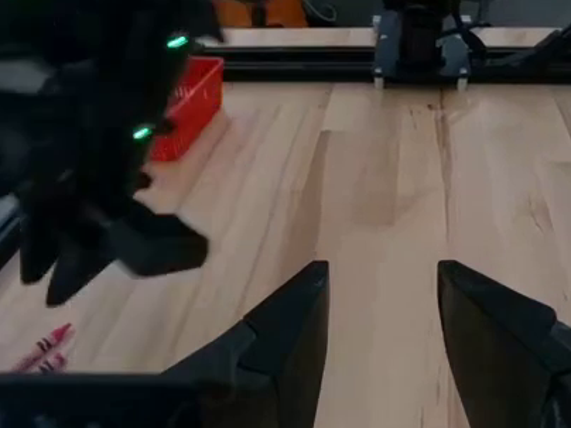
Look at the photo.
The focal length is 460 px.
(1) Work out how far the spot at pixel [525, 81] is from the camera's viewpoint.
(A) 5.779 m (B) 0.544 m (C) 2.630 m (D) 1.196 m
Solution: B
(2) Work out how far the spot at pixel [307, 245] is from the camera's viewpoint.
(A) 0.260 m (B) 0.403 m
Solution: B
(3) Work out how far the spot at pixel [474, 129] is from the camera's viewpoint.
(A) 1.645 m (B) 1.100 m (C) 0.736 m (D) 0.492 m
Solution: D
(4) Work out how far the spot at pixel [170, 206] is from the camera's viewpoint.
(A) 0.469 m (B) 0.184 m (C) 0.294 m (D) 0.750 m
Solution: A
